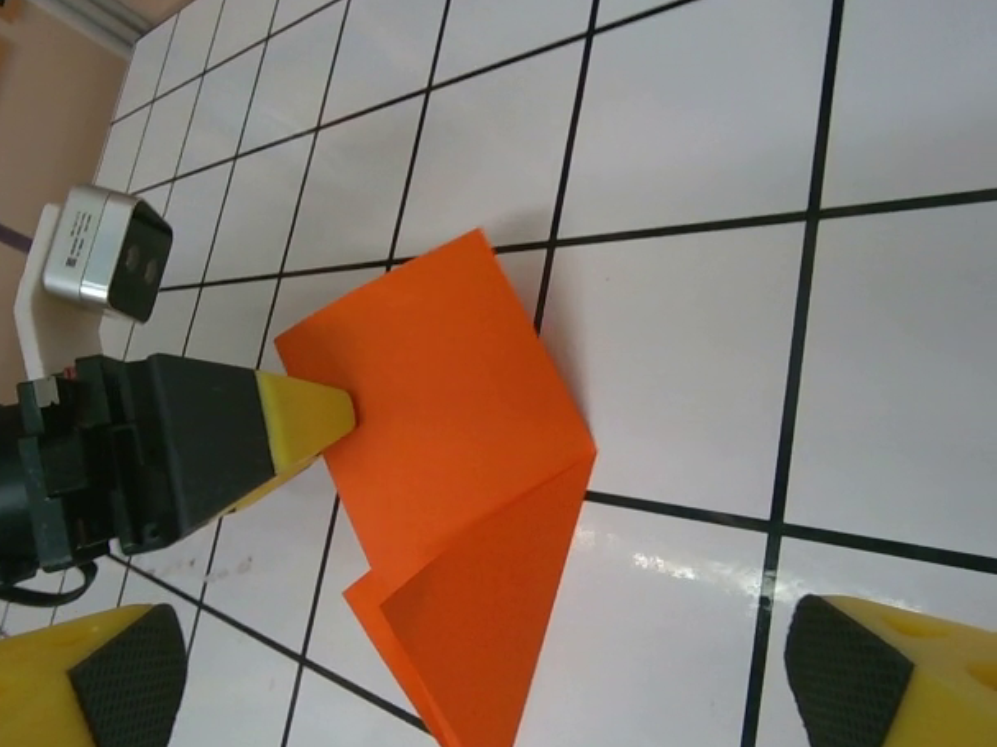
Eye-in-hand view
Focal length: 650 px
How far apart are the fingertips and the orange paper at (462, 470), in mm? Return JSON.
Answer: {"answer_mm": 147}
